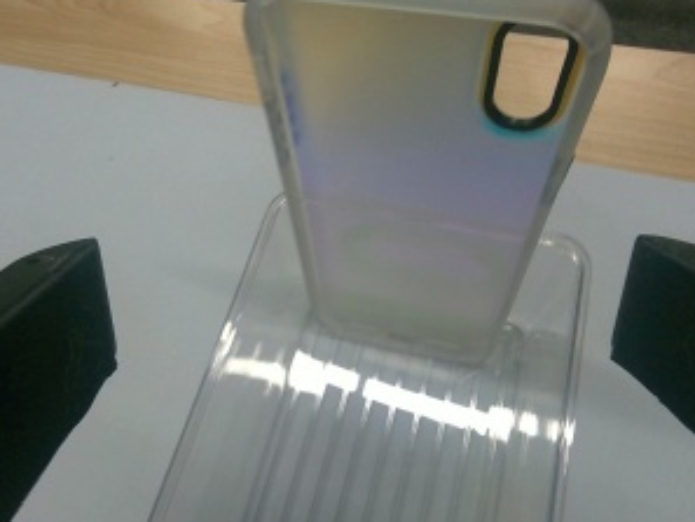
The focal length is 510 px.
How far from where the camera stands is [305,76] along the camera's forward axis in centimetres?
12.1

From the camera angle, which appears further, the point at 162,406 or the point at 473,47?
the point at 162,406

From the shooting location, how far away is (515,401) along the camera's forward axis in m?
0.201

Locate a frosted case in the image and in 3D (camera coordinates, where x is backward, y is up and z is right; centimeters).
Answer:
[422,174], at (-14.1, 2.4, 2.0)

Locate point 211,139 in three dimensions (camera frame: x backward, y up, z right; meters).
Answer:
(-0.276, 0.067, -0.074)

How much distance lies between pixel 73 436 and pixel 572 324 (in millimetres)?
218

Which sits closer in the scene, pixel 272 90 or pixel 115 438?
pixel 272 90

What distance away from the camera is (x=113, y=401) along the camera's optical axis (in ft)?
0.724

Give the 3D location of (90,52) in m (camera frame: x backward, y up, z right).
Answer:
(-0.349, 0.147, -0.181)

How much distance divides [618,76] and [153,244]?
27.0 cm

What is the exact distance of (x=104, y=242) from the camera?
25.7cm

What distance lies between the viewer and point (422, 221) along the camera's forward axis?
15.8cm

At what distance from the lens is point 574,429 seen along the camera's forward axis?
19.5 cm

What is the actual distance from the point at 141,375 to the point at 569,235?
0.664 ft

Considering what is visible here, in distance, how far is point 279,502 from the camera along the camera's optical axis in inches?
7.71

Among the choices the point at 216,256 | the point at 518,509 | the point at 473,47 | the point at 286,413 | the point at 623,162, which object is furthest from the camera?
the point at 623,162

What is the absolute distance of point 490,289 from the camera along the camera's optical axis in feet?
0.585

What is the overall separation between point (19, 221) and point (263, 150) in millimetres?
139
